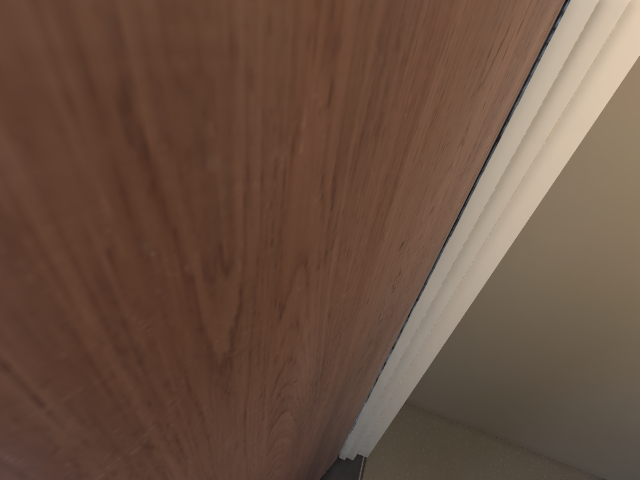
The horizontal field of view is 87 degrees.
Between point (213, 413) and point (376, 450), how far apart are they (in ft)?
4.779

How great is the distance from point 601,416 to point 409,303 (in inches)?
46.31

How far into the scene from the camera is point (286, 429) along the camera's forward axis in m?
0.496

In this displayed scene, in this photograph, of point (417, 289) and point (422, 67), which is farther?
point (417, 289)

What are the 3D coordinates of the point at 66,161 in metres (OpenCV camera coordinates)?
(-0.078, -0.024, 0.104)

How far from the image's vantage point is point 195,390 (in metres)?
0.238

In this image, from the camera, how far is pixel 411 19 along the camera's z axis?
0.192 meters

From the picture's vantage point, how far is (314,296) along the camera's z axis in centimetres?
30.5

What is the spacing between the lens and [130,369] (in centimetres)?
17.6

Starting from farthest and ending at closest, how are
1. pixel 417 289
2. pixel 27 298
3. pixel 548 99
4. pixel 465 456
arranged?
pixel 465 456 → pixel 417 289 → pixel 548 99 → pixel 27 298

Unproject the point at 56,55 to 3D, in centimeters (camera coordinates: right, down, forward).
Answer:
(-7.0, -4.9, 8.9)

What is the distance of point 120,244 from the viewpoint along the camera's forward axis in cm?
13.3

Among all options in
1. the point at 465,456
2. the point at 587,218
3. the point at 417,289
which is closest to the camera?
the point at 417,289

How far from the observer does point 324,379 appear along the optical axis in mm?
503

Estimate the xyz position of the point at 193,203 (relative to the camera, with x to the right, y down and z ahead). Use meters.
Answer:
(-0.056, -0.016, 0.149)

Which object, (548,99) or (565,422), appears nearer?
(548,99)

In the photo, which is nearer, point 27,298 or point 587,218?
point 27,298

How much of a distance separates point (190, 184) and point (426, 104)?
201 millimetres

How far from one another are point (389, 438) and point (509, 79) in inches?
61.40

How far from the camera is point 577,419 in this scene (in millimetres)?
1323

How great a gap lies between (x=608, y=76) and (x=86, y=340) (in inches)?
24.65

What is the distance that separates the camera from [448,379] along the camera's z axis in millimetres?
1431

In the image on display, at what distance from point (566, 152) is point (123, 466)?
25.58 inches
